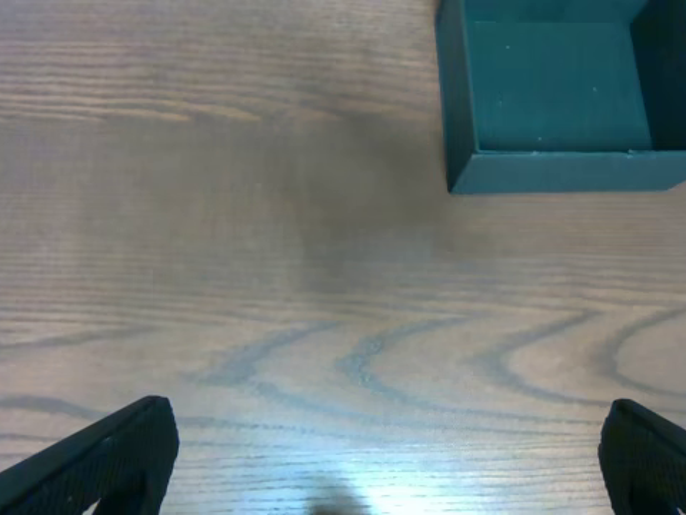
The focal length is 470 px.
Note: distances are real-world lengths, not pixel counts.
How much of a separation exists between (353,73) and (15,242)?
0.318 meters

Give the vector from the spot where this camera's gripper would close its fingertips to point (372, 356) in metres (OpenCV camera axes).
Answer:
(0.016, 0.045, 0.274)

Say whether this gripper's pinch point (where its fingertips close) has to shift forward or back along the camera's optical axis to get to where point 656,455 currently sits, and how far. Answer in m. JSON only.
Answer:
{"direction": "back", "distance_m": 0.024}

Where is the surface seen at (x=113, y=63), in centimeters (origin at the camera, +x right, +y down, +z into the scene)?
(-20.5, -17.4, 43.3)

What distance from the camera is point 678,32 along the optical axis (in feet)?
1.197

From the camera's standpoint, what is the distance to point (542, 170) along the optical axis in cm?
34.6

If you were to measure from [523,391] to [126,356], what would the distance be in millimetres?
313

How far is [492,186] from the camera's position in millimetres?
380

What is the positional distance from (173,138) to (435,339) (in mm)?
282

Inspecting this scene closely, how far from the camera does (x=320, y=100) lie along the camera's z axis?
42.1 cm

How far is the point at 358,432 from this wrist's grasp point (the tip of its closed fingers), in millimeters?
280

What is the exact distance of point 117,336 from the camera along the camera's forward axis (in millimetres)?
377

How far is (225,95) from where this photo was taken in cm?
42.4

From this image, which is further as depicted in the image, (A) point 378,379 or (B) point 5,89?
(B) point 5,89

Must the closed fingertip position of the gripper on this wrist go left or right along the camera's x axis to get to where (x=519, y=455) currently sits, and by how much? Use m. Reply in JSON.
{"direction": "right", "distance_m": 0.130}

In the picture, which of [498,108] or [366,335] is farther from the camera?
[498,108]

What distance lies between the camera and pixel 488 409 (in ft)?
1.171

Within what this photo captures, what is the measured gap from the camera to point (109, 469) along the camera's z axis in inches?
3.07

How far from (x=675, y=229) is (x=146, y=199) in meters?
0.460

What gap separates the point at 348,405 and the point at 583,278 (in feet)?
0.735

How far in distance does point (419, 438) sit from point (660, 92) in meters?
0.369

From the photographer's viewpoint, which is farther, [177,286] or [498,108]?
[498,108]

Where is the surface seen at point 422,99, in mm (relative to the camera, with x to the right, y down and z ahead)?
(73, -145, 420)

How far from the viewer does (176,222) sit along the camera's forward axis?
398 mm

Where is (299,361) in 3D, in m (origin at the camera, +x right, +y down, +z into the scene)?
(-0.033, 0.081, 0.369)
